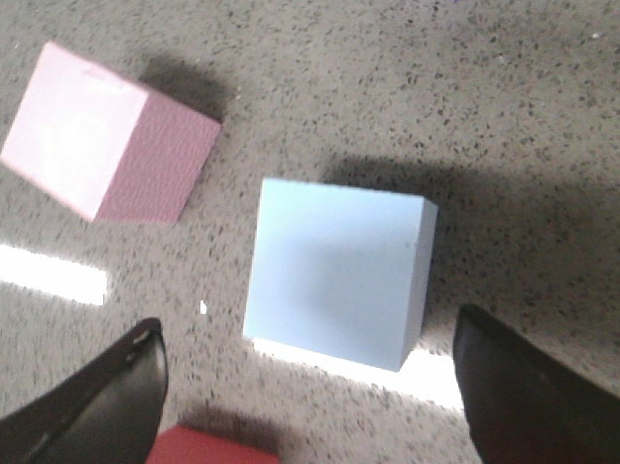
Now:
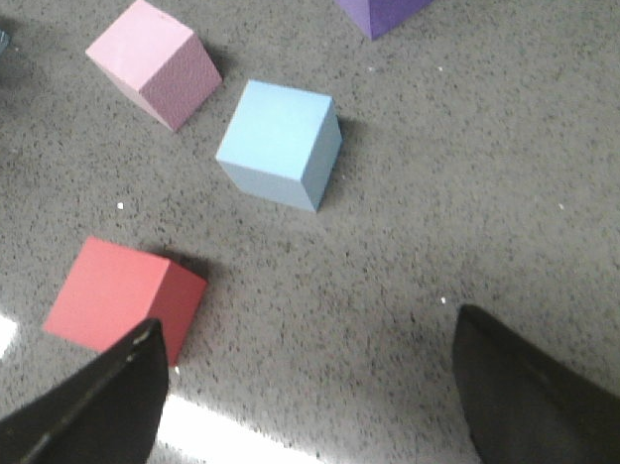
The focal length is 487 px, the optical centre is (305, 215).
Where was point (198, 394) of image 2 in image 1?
out of view
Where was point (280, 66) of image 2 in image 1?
[304, 84]
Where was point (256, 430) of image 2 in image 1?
out of view
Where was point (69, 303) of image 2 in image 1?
out of view
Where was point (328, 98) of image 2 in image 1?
[418, 202]
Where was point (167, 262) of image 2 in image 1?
out of view
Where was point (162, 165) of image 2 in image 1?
[170, 278]
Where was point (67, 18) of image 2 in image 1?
out of view
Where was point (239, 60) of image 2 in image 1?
[238, 84]
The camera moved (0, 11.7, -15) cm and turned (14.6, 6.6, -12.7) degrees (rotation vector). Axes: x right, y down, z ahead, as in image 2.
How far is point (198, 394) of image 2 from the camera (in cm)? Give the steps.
Same point in image 1: out of view, so can't triangulate
Estimated depth: about 32.0 cm
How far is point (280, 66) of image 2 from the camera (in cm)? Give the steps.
Same point in image 1: (304, 84)
Lens distortion: small
Without the rotation = (304, 84) rotated by (-14.6, -6.6, 12.7) degrees = (263, 207)
Parallax in y = 207 - 66 = 141 px
Pixels from centre = 207 - 215 = -8 px
Depth = (focal length * move down - pixels from centre * move ahead) / parallax = (487 * 11.7 - (-8) * (-15)) / 141 = (5697.9 - 120) / 141 = 5577.9 / 141 = 39.6 cm
